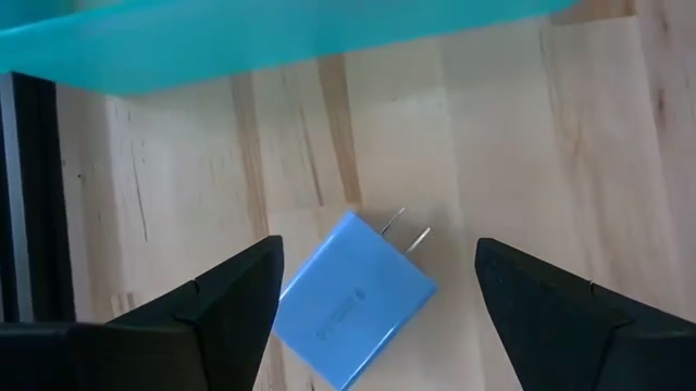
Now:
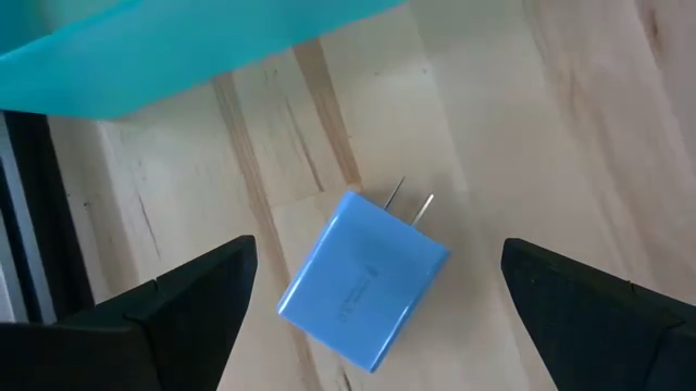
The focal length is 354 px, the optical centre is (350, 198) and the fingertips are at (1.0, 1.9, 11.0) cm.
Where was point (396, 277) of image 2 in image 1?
[383, 303]
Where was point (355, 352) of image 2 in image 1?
[329, 370]
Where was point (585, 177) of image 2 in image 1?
[574, 231]
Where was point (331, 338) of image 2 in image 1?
[309, 352]
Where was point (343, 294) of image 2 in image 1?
[328, 311]
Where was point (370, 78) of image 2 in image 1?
[386, 102]
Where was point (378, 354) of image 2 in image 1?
[354, 373]
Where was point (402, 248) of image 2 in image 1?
[393, 277]
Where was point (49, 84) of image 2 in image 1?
[65, 57]
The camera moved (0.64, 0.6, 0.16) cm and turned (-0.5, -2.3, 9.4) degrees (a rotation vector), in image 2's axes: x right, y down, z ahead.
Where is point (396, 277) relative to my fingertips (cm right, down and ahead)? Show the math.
In image 1: (383, 303)
Lens distortion: small
With the camera's turn undone = (383, 303) rotated by (0.5, 2.3, -9.4) degrees = (414, 292)
Shift in x = 414 - 396 = 18 px
Pixels from centre = 414 - 350 = 64 px
Depth = (focal length · move right - pixels from centre · move ahead) / shift = (354 · 0.64 - 64 · 0.16) / 18 = (226.56 - 10.24) / 18 = 216.32 / 18 = 12.0 cm
Right of the camera = (x - centre x) · depth / focal length = (396 - 350) · 12.0 / 354 = 1.6 cm
Down from the camera = (y - centre y) · depth / focal length = (277 - 198) · 12.0 / 354 = 2.7 cm
Offset = (right, down, depth) - fingertips = (1.6, 2.7, 12.0) - (1.0, 1.9, 11.0) = (0.6, 0.8, 1.0) cm
Between the fingers? maybe
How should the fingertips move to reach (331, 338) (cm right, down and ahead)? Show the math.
In image 1: (309, 352)
Lens distortion: small
With the camera's turn undone = (309, 352) rotated by (0.5, 2.3, -9.4) degrees = (349, 351)
Shift in x = 349 - 331 = 18 px
Pixels from centre = 349 - 350 = -1 px
Depth = (focal length · move right - pixels from centre · move ahead) / shift = (354 · 0.64 - (-1) · 0.16) / 18 = (226.56 - (-0.16)) / 18 = 226.72 / 18 = 12.6 cm
Right of the camera = (x - centre x) · depth / focal length = (331 - 350) · 12.6 / 354 = -0.7 cm
Down from the camera = (y - centre y) · depth / focal length = (338 - 198) · 12.6 / 354 = 5.0 cm
Offset = (right, down, depth) - fingertips = (-0.7, 5.0, 12.6) - (1.0, 1.9, 11.0) = (-1.7, 3.1, 1.6) cm
Between the fingers? no
